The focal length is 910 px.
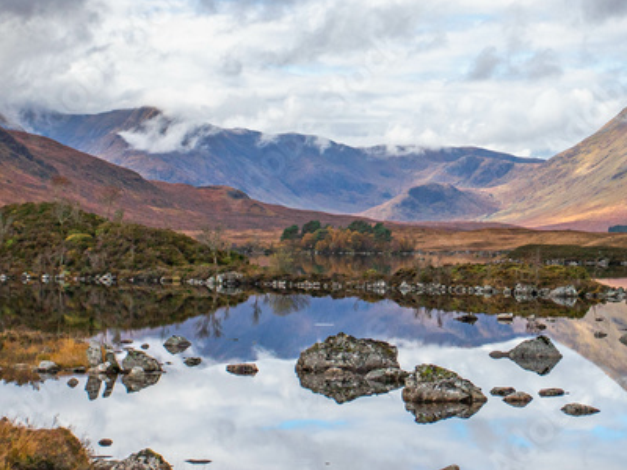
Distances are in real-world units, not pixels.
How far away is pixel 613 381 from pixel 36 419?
24889 millimetres

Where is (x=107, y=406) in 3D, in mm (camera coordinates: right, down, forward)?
(-7847, 6600, 38905)

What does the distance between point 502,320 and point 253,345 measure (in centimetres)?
2315

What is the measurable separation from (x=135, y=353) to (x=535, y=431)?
2524 cm

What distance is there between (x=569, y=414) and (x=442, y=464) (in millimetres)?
9022

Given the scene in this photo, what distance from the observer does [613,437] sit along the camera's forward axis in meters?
30.9

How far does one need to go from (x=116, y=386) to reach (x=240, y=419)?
10.0 meters

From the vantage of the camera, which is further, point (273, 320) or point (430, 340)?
point (273, 320)

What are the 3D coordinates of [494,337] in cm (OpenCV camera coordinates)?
(1230, 688, 6140)

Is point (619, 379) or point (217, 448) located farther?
point (619, 379)

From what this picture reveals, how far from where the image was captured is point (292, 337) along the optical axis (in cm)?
6381

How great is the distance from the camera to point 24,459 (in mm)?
26437

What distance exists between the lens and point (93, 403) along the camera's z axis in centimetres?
3952

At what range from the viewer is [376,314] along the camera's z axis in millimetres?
79060

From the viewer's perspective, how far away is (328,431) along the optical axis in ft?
109

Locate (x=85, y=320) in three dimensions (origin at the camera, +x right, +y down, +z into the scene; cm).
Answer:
(-1640, 603, 7248)

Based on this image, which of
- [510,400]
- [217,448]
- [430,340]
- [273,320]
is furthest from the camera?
[273,320]

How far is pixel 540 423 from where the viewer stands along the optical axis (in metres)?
33.6

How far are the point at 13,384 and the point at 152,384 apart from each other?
5.81 m

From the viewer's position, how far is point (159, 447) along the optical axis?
3158 centimetres

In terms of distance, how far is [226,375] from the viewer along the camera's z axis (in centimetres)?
4713

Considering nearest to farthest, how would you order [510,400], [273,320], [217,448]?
1. [217,448]
2. [510,400]
3. [273,320]
